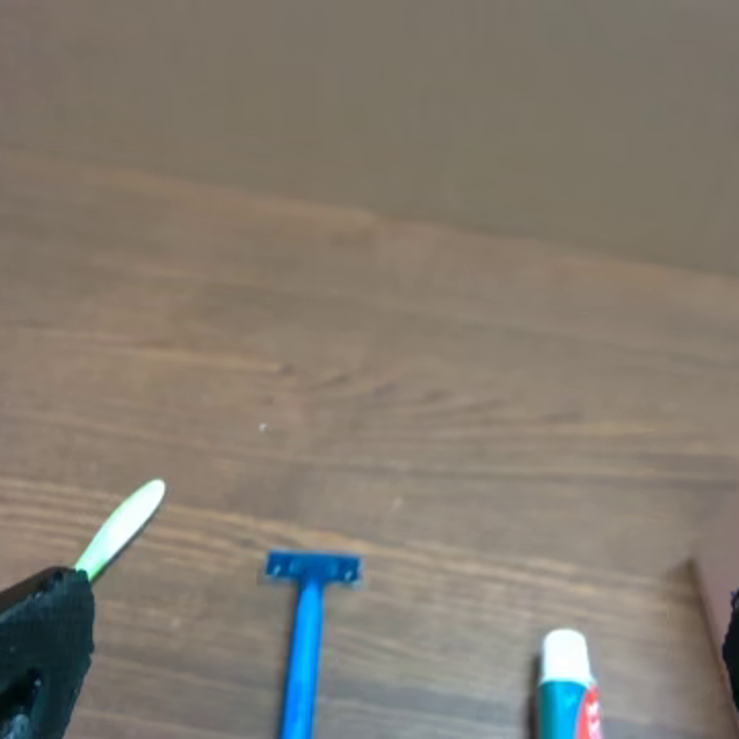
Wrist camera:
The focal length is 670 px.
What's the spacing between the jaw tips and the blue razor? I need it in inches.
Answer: 7.9 inches
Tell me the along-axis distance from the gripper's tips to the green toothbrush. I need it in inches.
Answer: 6.6 inches
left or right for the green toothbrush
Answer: left
